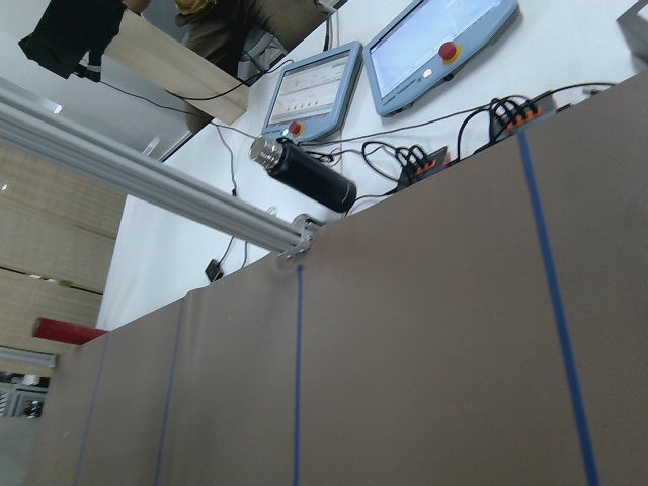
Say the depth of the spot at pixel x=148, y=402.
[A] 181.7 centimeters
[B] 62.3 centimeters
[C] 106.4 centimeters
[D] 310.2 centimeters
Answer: C
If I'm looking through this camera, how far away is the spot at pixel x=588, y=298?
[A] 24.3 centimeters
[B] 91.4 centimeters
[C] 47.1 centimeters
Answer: C
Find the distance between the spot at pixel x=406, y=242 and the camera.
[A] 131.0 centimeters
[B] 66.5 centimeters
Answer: B
